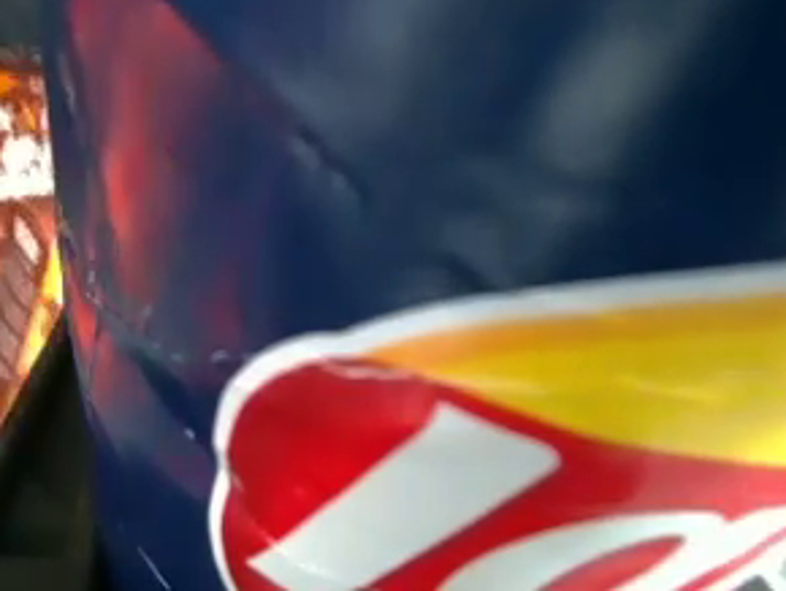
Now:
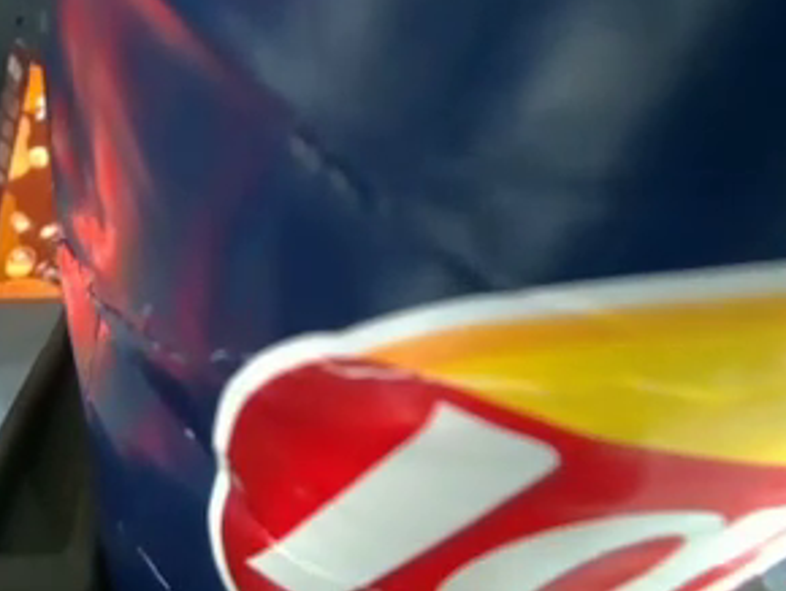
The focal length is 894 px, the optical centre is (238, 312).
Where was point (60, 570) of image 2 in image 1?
on the gripper
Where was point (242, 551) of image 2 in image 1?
on the gripper
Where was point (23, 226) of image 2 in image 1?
out of view
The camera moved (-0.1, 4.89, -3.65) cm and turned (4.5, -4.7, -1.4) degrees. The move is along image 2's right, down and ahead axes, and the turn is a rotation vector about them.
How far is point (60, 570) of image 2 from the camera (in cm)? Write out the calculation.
Same point in image 1: it moves with the camera, so can't triangulate
Depth by eye ≈ 8.0 cm
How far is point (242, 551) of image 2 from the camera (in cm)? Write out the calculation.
Same point in image 1: it moves with the camera, so can't triangulate
Depth by eye ≈ 6.2 cm
